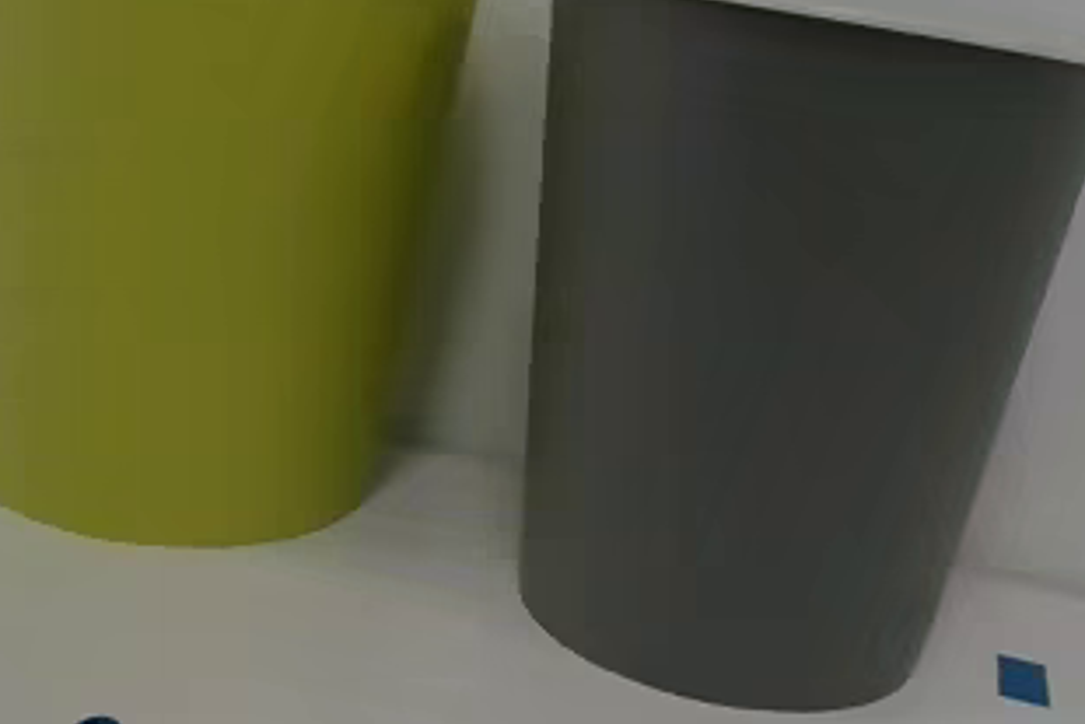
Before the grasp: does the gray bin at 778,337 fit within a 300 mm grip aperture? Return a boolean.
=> True
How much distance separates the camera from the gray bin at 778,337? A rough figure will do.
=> Roughly 42 cm
